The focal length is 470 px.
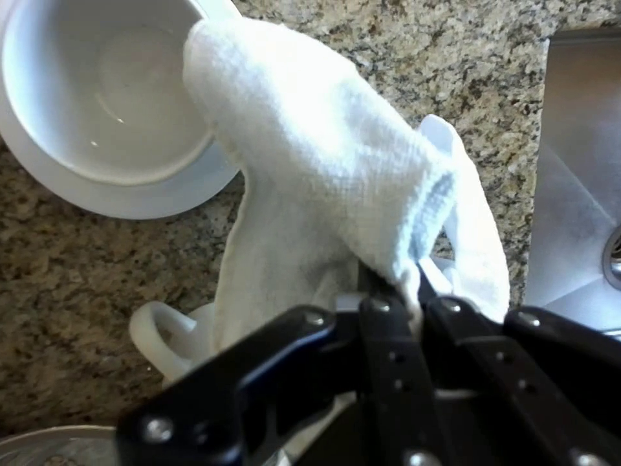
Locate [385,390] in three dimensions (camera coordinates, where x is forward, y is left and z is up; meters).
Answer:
(0.088, -0.014, -0.029)

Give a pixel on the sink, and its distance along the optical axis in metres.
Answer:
(575, 142), 0.589 metres

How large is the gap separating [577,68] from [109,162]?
52.4 centimetres

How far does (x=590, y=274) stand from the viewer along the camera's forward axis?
666 mm

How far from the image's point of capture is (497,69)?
1.235 ft

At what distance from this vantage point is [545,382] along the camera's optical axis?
0.300ft

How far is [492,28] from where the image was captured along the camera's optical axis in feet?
1.201

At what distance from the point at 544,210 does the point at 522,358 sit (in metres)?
0.581

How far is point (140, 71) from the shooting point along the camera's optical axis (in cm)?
32.7

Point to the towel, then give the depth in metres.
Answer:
[323,155], 0.147 metres

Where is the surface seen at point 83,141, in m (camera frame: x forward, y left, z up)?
(0.293, 0.142, 0.057)

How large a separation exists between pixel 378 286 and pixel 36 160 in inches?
11.45

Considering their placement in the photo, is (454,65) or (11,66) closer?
(11,66)

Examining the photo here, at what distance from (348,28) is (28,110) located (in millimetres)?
222

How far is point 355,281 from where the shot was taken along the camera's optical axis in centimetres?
15.6

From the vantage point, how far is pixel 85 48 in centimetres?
30.6

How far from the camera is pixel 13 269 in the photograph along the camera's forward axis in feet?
1.216

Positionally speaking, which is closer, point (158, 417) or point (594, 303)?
point (158, 417)

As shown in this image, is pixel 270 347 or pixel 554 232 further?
pixel 554 232
